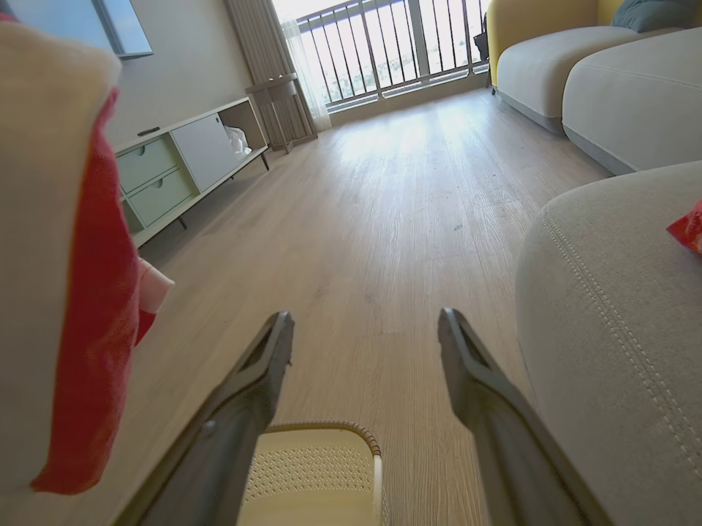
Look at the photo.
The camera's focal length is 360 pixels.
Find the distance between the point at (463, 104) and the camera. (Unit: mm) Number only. 2644
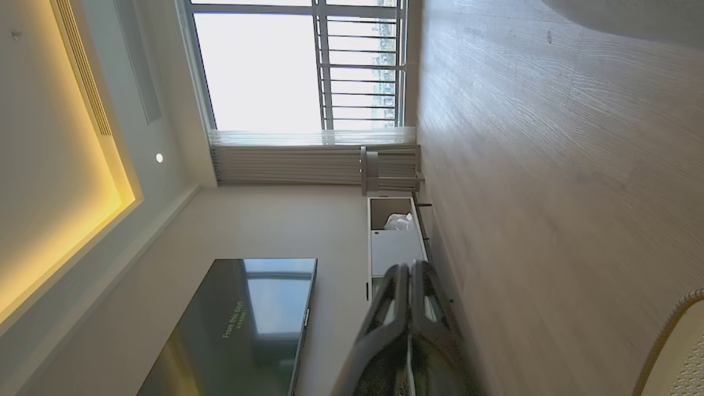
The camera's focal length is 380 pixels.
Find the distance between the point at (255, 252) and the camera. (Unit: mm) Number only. 2953
